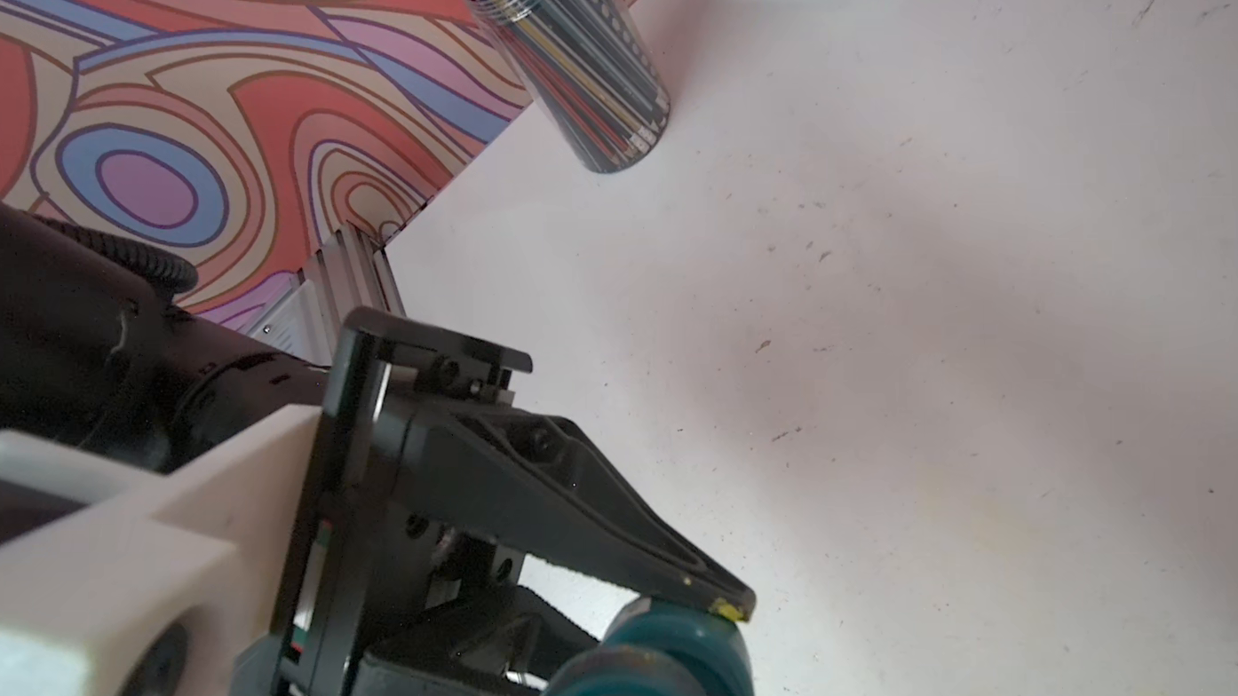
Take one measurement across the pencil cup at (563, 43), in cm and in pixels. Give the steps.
Actual size ~ 8.3 cm
Edge pixels: (515, 69), (627, 11)
Size in pixels = sqrt((627 - 515)**2 + (69 - 11)**2) = 126 px
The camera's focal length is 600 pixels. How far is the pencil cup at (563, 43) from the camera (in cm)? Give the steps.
Depth = focal length * actual size / size in pixels = 600 * 8.3 / 126 = 39.5 cm
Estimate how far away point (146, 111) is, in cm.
49.1
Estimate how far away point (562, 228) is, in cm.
47.8
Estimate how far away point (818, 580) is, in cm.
31.9
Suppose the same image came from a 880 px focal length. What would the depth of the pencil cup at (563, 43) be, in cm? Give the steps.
Depth = focal length * actual size / size in pixels = 880 * 8.3 / 126 = 58.0 cm
